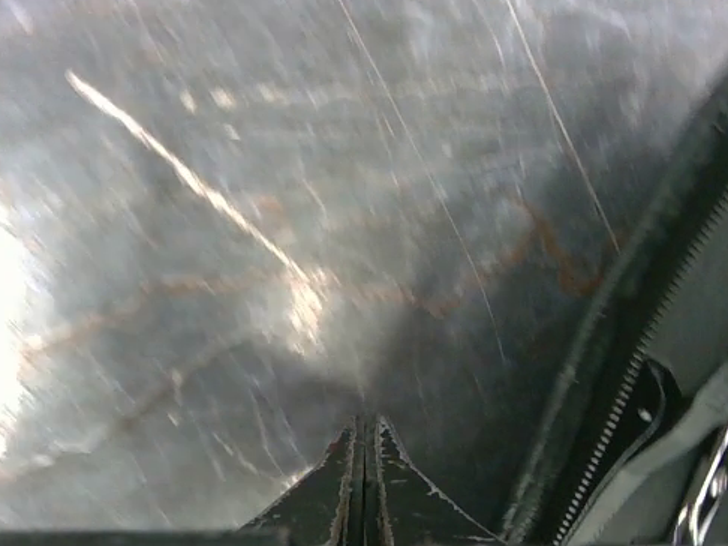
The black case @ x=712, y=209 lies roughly ten centimetres from the fingertips.
